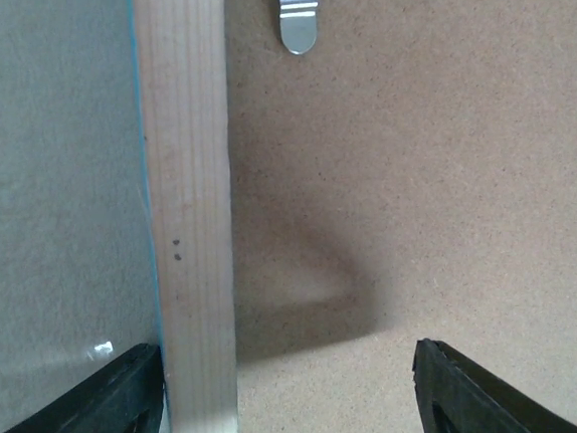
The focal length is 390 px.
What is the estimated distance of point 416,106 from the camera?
94 mm

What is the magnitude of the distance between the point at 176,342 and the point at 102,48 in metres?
0.059

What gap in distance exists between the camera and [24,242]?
0.079 m

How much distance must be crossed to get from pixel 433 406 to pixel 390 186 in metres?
0.050

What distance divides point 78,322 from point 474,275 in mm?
105

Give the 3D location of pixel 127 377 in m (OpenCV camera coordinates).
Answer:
(-0.031, 0.031, 0.074)

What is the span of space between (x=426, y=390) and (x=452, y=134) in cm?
6.2

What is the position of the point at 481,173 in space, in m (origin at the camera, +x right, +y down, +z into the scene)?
(0.052, -0.012, 0.106)

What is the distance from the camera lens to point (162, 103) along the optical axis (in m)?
0.068

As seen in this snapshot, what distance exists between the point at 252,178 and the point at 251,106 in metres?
0.015

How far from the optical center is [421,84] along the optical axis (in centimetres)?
9.3

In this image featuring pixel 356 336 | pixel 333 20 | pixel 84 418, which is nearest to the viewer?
pixel 84 418

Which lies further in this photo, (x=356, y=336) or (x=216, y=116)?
(x=356, y=336)

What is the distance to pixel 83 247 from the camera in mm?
83

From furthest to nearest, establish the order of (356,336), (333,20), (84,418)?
(356,336) → (333,20) → (84,418)

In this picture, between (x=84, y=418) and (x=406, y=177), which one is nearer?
(x=84, y=418)

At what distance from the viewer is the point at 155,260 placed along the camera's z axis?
74 mm

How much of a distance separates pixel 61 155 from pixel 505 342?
0.134 m

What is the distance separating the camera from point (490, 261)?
4.52 inches

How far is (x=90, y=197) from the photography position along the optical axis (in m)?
0.081

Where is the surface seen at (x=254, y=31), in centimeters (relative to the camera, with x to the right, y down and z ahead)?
(-0.7, -3.7, 7.8)

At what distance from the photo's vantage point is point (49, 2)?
2.80 inches
